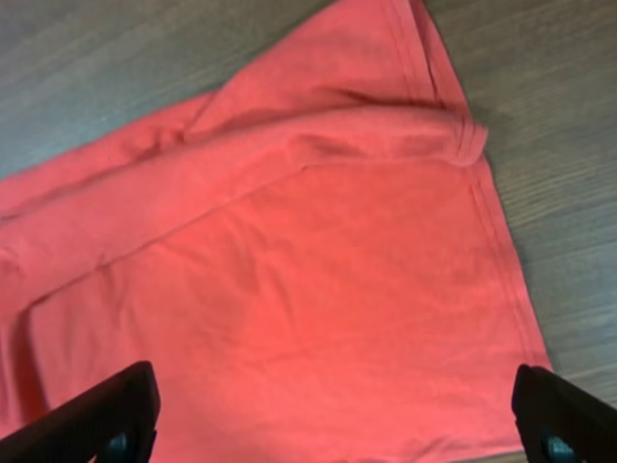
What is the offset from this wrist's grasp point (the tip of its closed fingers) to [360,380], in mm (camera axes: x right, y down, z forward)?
(33, 81, 228)

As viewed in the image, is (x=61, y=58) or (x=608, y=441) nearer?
(x=608, y=441)

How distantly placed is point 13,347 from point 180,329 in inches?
6.33

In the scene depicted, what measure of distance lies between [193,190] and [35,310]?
0.19 metres

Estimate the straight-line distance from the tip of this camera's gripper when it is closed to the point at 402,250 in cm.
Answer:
20.5

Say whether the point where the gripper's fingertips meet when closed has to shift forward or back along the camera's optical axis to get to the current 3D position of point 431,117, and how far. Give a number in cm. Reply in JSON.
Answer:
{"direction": "forward", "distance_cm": 14.9}

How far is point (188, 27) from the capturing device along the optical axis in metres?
0.28

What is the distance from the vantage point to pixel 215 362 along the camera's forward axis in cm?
34.6

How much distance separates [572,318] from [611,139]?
0.12 m

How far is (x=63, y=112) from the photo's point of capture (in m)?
0.32

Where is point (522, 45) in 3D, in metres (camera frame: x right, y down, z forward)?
(0.132, -0.114, 0.244)

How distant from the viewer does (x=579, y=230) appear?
0.26m

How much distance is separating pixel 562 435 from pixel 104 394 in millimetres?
84

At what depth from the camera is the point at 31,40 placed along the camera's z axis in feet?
1.02

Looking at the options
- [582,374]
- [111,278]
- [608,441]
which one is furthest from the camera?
[111,278]

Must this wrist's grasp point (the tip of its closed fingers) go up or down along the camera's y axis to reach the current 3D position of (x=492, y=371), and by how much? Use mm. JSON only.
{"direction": "down", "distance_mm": 69}

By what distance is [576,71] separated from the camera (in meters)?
0.24

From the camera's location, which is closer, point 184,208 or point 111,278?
point 184,208

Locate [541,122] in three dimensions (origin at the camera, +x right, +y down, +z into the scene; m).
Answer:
(0.148, -0.069, 0.251)

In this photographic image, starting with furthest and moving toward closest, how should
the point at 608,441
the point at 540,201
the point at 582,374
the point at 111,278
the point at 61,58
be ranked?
1. the point at 111,278
2. the point at 61,58
3. the point at 582,374
4. the point at 540,201
5. the point at 608,441

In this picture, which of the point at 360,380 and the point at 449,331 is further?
the point at 360,380

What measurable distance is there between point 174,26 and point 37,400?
34.6 centimetres

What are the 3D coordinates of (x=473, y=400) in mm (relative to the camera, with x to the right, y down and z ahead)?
(126, 129, 307)

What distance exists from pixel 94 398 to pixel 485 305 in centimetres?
26.8

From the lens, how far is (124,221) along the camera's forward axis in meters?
0.33

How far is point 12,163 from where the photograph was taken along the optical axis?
1.117 feet

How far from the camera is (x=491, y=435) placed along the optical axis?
0.31 m
